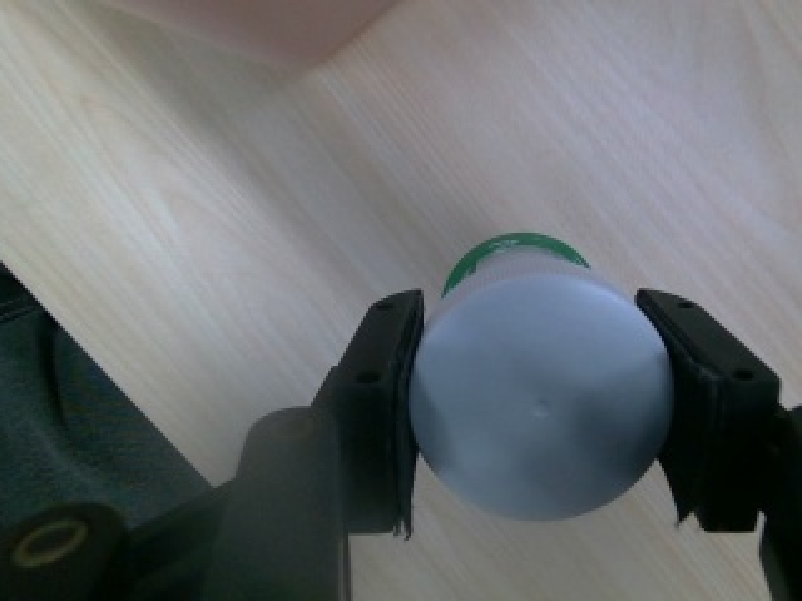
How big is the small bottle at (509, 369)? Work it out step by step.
Actual size ≈ 4.0 cm
Endpoints: (424, 329), (662, 442)
Apparent size = √((662 - 424)² + (442 - 329)²) = 263 px
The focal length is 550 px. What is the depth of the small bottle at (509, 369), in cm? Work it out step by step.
Depth = focal length · actual size / apparent size = 550 · 4.0 / 263 = 8.4 cm
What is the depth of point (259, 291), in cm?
20.4
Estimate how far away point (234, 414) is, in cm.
21.5
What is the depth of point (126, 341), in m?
0.21
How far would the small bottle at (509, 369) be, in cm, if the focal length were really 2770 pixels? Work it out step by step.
Depth = focal length · actual size / apparent size = 2770 · 4.0 / 263 = 42.1 cm
